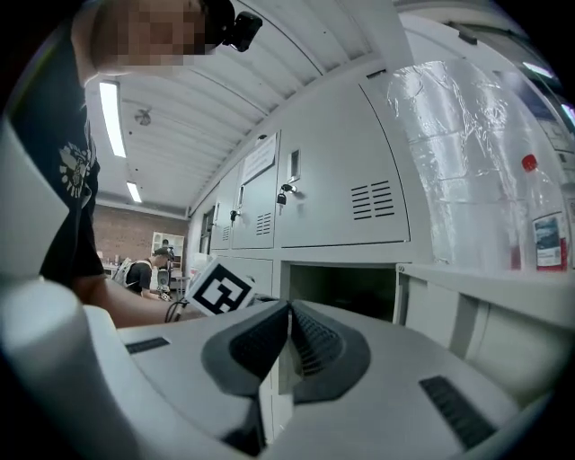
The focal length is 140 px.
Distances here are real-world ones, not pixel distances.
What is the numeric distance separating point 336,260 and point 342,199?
0.117m

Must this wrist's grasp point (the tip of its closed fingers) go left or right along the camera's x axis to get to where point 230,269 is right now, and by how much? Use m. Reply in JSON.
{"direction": "left", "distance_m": 0.063}

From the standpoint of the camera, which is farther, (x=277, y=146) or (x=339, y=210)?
(x=277, y=146)

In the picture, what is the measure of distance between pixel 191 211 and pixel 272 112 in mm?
4074

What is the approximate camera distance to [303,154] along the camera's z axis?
0.332 meters

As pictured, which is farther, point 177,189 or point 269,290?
point 177,189

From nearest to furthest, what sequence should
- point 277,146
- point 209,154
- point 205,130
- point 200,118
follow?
point 277,146, point 200,118, point 205,130, point 209,154

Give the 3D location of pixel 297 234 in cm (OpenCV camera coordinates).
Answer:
(1.8, 0.6, 30.6)

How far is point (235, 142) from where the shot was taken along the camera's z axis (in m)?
1.658

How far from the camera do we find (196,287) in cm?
13.2

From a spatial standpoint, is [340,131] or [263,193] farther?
[263,193]

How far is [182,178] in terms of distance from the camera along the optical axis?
2.356 meters

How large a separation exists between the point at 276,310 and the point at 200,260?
217.8cm

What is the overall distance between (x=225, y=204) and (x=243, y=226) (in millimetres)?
275

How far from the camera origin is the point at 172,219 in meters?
3.643

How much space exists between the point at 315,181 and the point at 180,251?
4.987m

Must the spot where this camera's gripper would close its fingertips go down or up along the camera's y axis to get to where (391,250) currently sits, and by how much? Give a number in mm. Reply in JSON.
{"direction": "up", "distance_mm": 25}

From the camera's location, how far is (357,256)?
0.211m

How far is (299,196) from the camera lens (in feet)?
1.047

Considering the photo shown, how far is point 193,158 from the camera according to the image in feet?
6.086

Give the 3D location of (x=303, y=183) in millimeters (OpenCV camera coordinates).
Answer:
(32, -116, 317)

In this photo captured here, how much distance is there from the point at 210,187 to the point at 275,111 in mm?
2042

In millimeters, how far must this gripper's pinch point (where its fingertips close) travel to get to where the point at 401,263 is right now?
176

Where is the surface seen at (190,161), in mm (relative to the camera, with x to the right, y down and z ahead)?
(-1730, -1232, 1902)

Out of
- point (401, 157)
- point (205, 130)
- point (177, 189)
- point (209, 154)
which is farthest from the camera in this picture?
point (177, 189)

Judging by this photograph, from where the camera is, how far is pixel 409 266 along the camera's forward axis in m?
0.131

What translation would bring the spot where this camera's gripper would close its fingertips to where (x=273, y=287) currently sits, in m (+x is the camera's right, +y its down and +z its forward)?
(-0.035, 0.092, 0.226)
